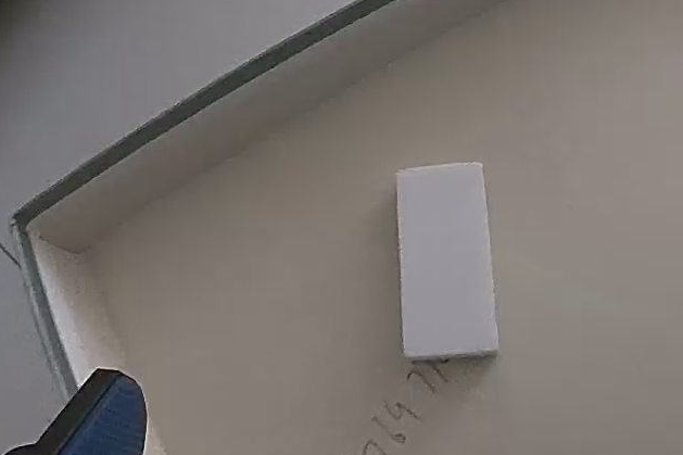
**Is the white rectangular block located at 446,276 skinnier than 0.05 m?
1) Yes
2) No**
1) Yes

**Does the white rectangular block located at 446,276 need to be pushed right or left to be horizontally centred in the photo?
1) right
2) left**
2) left

